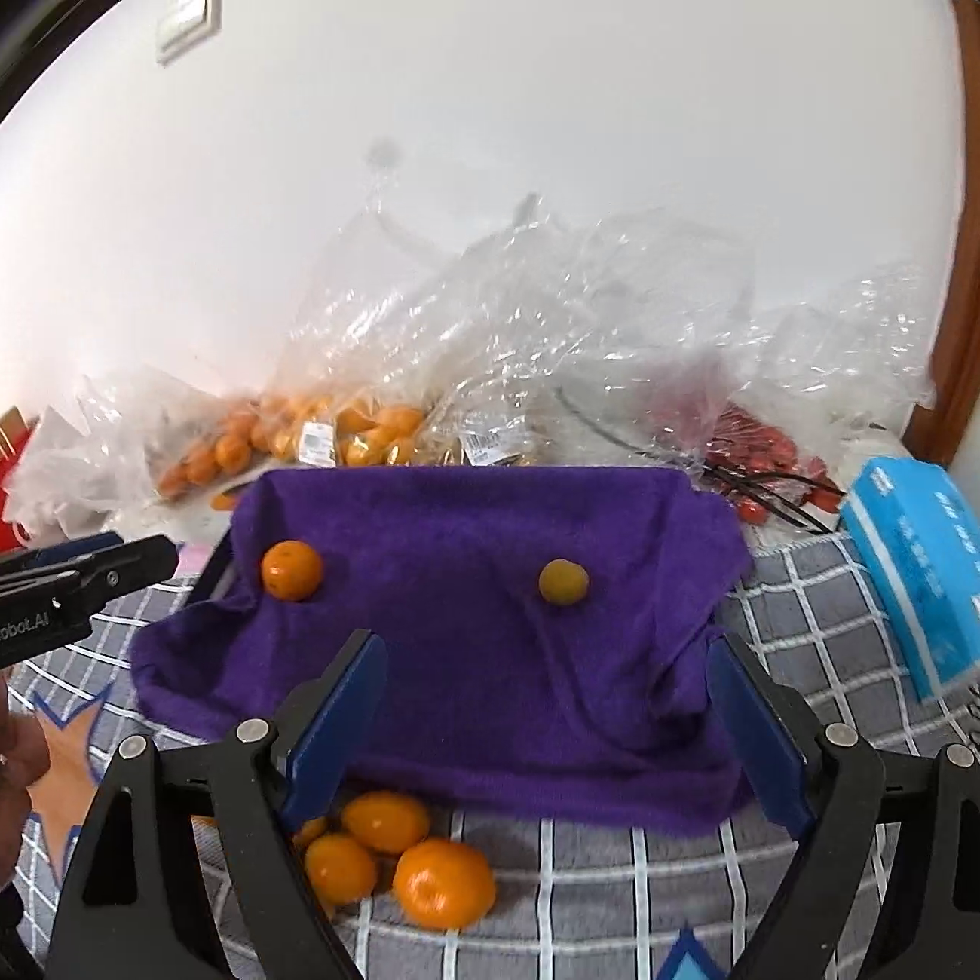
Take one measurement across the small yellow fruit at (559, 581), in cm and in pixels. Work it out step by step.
True span: about 2.9 cm
Edges: (538, 575), (587, 590)
Span in the image = sqrt((587 - 538)^2 + (590 - 575)^2) = 51 px
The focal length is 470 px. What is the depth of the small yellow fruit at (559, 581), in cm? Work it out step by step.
Depth = focal length * true span / span in the image = 470 * 2.9 / 51 = 26.7 cm
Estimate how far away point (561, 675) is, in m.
0.23
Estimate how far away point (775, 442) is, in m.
0.33
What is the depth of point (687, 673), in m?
0.21
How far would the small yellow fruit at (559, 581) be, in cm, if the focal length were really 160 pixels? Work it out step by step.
Depth = focal length * true span / span in the image = 160 * 2.9 / 51 = 9.1 cm
